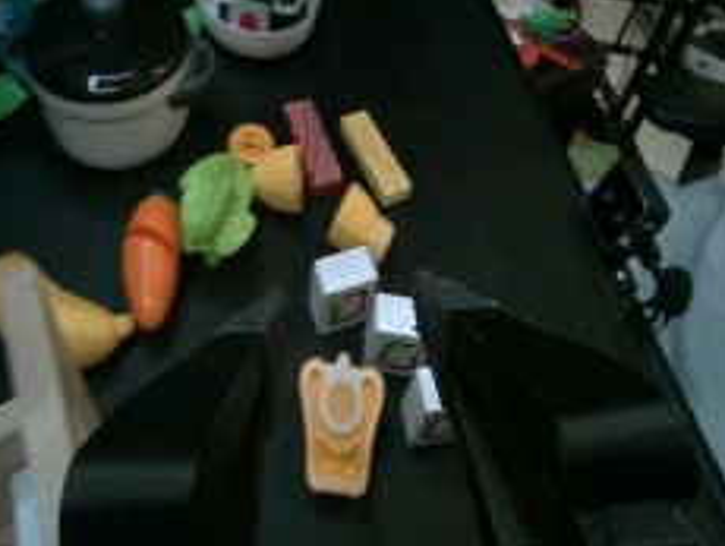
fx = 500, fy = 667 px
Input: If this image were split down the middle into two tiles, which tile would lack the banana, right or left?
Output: right
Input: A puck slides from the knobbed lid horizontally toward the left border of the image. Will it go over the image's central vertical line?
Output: no
